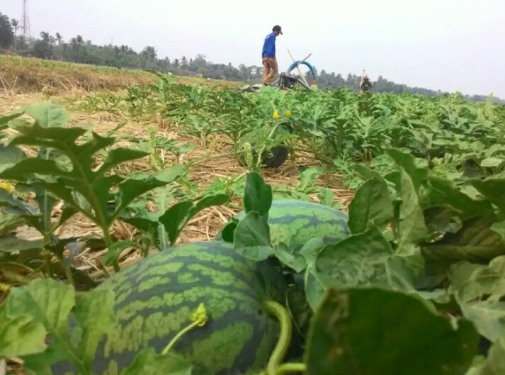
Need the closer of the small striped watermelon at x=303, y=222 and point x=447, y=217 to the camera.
Point x=447, y=217

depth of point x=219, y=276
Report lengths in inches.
48.3 inches

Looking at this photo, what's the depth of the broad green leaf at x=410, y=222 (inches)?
42.7 inches

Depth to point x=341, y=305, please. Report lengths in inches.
28.9 inches

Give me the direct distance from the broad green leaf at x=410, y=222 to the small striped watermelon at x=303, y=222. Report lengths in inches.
14.9 inches

